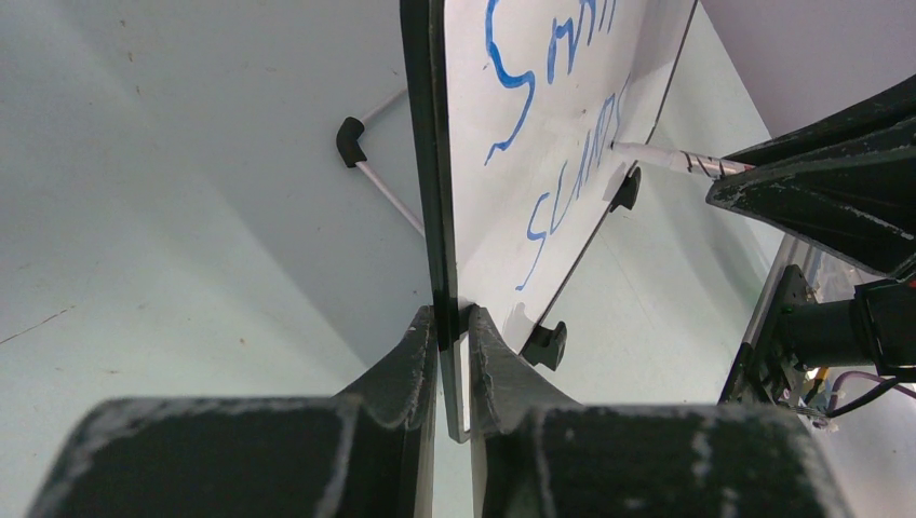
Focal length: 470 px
Best lateral move for the gripper to clear the whiteboard at pixel (561, 64): left.
Carrying the whiteboard at pixel (561, 64) to the white marker at pixel (708, 166) means a horizontal move to the right in the frame.
Vertical direction of the whiteboard at pixel (561, 64) from the white marker at pixel (708, 166) in the frame: up
Distance to the camera of the whiteboard at pixel (561, 64), compared with the white marker at pixel (708, 166): closer.
